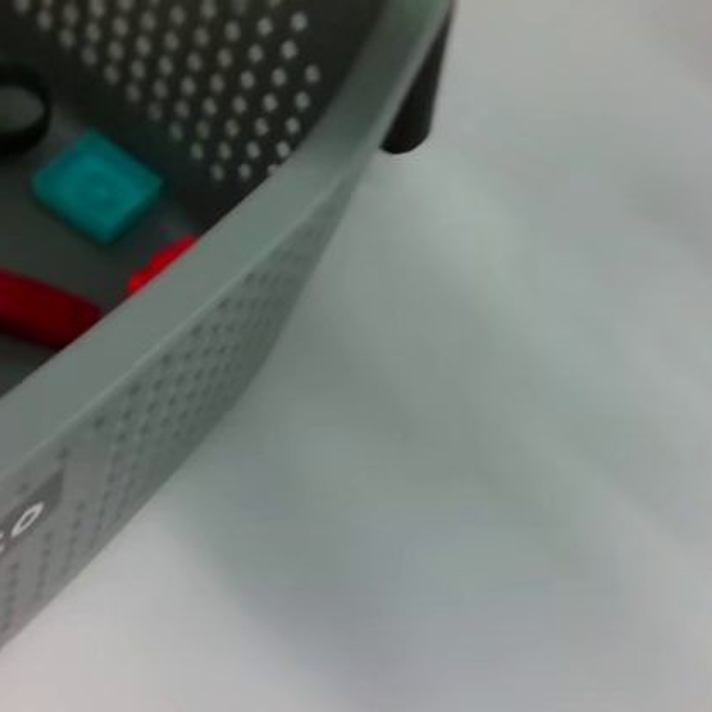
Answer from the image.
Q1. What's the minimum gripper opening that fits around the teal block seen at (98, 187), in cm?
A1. Approximately 3.4 centimeters.

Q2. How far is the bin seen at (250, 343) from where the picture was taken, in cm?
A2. About 28.8 centimeters from the camera.

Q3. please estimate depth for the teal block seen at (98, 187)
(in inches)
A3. Estimated at 14.1 inches.

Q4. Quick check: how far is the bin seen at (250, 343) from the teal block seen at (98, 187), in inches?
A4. The distance is about 4.2 inches.

